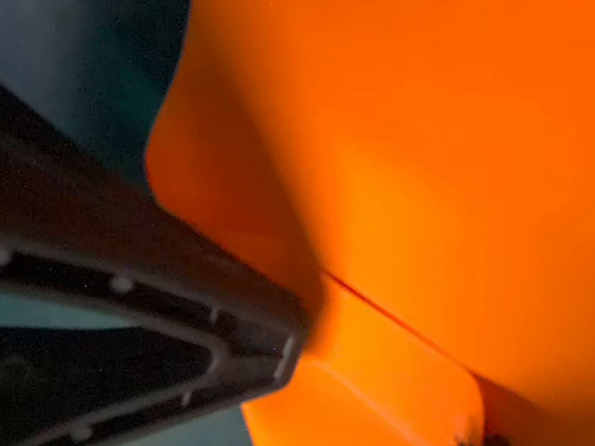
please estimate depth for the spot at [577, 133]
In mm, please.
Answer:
69 millimetres.
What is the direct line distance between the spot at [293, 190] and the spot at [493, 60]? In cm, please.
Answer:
4.4 centimetres.
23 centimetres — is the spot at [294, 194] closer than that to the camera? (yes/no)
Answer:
Yes.
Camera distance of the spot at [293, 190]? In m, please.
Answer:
0.105 metres.
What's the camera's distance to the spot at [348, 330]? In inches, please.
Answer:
4.2 inches.
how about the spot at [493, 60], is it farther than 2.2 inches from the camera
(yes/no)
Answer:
Yes.
